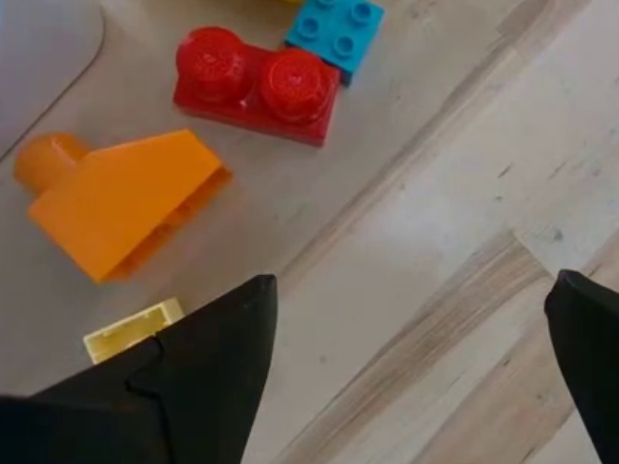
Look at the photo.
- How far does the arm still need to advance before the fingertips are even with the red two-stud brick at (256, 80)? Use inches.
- ~3.7in
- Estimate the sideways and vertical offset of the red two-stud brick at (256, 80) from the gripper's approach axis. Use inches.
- left: 2.1in, up: 1.5in
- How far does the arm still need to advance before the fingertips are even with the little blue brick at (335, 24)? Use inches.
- ~4.7in
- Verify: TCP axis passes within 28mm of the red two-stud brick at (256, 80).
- no
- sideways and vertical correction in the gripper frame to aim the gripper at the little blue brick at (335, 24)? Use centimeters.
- left: 2.4cm, up: 5.8cm
